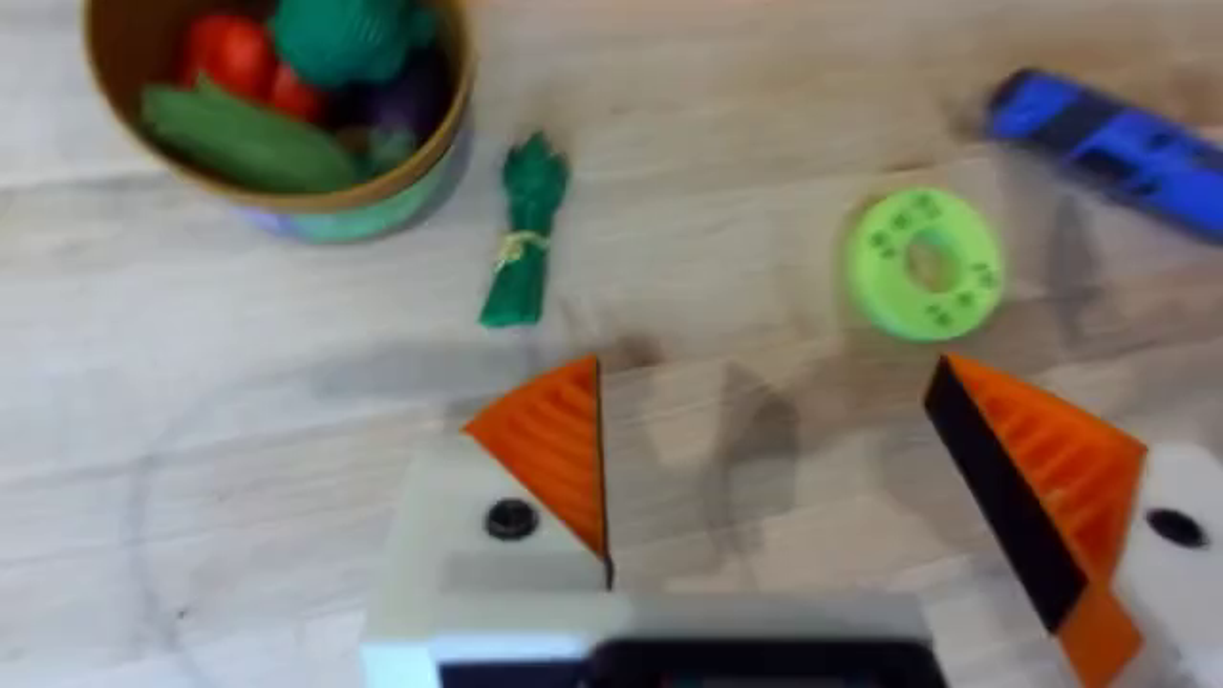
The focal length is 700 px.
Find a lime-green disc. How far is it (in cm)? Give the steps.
Position in the image: (923, 308)
Edges: (905, 189), (943, 340)
Span in pixels = sqrt((943 - 905)^2 + (340 - 189)^2) = 156 px
Actual span: about 8.7 cm
Distance = focal length * actual span / span in pixels = 700 * 8.7 / 156 = 39.0 cm
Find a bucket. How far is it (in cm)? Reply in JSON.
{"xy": [134, 27], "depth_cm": 27.7}
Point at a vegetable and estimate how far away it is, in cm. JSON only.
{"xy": [257, 146], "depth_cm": 27.9}
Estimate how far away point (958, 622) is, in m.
0.386
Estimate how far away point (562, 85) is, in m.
0.387
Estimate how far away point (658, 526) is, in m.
0.363
